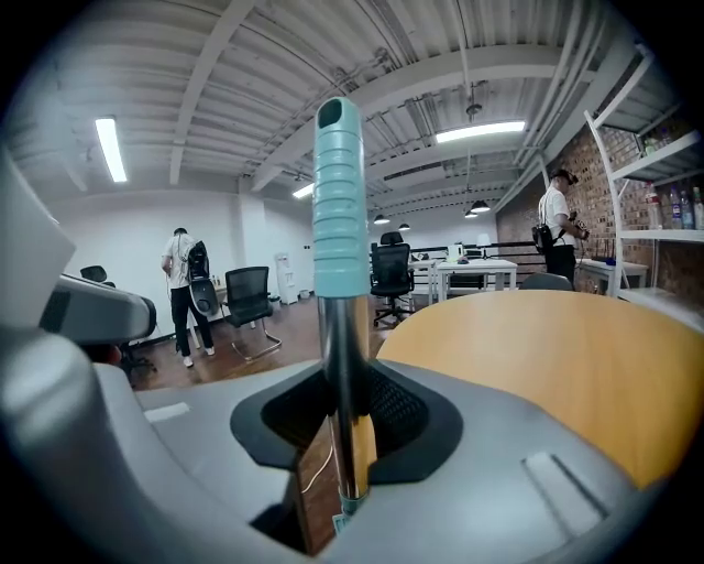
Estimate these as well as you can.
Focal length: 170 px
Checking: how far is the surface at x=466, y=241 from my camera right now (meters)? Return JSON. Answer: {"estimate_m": 4.5}
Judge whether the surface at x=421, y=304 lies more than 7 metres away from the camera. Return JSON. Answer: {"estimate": false}
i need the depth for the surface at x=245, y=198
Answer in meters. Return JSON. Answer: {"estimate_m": 2.8}
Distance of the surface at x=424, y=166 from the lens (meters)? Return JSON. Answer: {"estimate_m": 2.9}
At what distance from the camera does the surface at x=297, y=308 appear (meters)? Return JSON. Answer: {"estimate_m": 3.3}
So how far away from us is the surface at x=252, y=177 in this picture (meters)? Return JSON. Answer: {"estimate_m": 2.8}
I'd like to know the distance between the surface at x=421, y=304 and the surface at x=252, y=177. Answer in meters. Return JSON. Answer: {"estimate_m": 4.1}
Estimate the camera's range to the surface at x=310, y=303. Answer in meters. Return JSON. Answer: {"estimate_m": 3.7}
